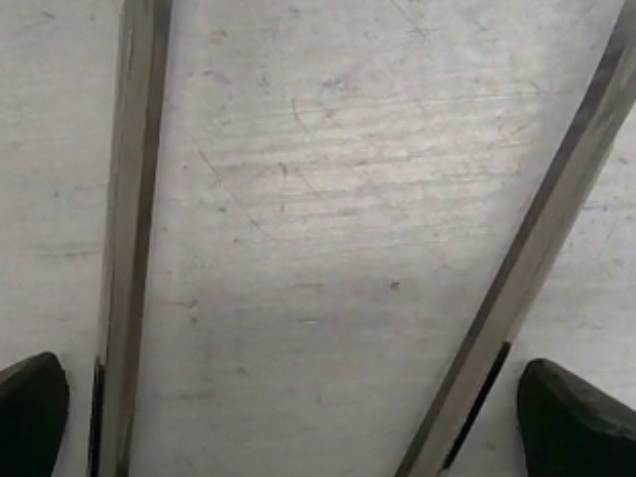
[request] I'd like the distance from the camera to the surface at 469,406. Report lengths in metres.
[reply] About 0.15 metres.
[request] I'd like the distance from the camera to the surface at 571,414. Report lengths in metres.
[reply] About 0.12 metres.
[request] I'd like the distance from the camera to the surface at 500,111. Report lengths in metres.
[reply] About 0.15 metres.
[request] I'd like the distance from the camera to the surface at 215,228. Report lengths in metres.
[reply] About 0.15 metres.
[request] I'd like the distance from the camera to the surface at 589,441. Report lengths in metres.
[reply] About 0.11 metres.
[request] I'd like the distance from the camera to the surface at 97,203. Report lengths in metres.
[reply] About 0.15 metres.
